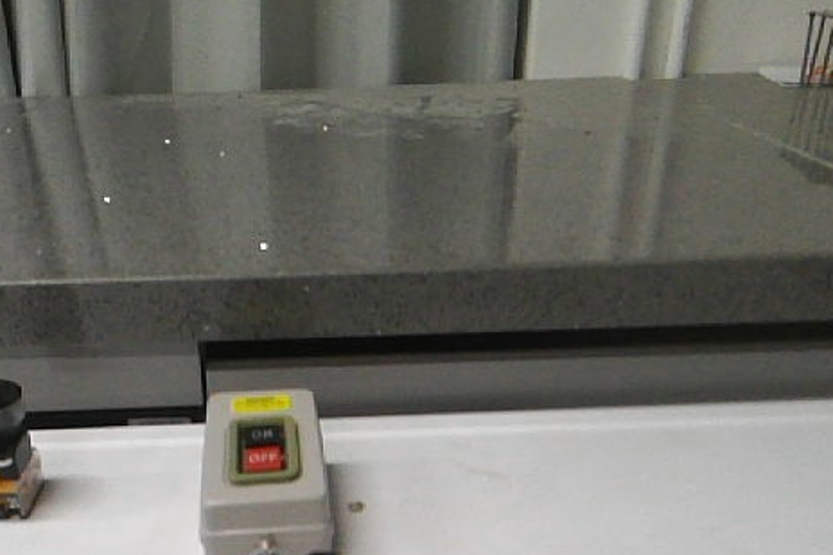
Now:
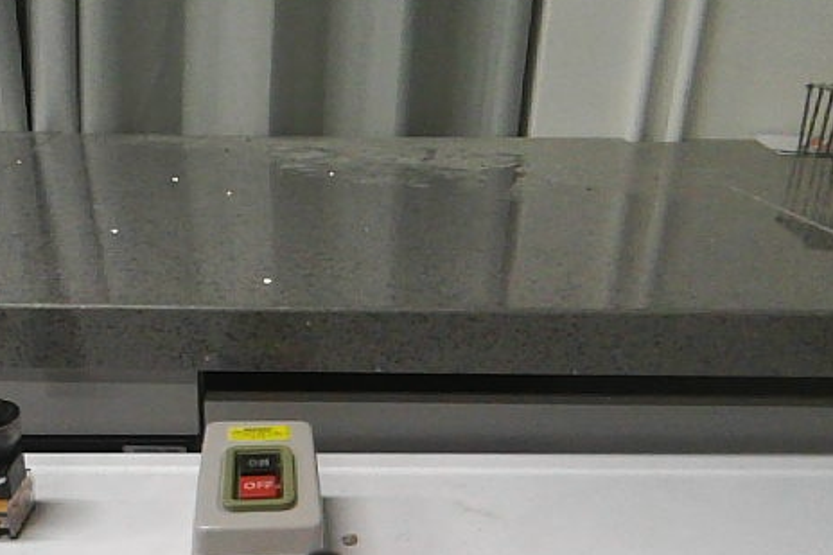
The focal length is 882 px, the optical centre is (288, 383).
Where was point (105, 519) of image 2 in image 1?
[113, 494]
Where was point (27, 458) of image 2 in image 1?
[33, 436]
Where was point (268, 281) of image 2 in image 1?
[264, 246]
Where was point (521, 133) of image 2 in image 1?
[517, 76]
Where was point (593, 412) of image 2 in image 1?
[596, 364]
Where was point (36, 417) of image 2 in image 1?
[41, 394]
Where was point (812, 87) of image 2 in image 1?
[814, 15]
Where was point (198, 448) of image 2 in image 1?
[202, 419]
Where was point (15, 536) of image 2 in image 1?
[25, 515]
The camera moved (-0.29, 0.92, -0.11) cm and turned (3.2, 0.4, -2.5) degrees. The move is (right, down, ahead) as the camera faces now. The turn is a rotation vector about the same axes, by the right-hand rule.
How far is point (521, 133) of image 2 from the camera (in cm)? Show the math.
Same point in image 1: (517, 76)
Lens distortion: small
With the camera's turn undone = (517, 76) rotated by (-3.2, -0.4, 2.5) degrees = (518, 141)
Shift in y = 141 - 133 = 8 px, too small to triangulate
Estimated depth ~ 108.8 cm
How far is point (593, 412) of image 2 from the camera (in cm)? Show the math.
Same point in image 1: (596, 364)
Lens distortion: small
With the camera's turn undone = (596, 364) rotated by (-3.2, -0.4, 2.5) degrees = (589, 427)
Shift in y = 427 - 412 = 15 px
Pixels from centre = 427 - 383 = 44 px
Depth = (focal length * move down - pixels from centre * move ahead) / shift = (882 * 0.92 - 44 * (-0.11)) / 15 = (811.44 - (-4.84)) / 15 = 816.28 / 15 = 54.4 cm
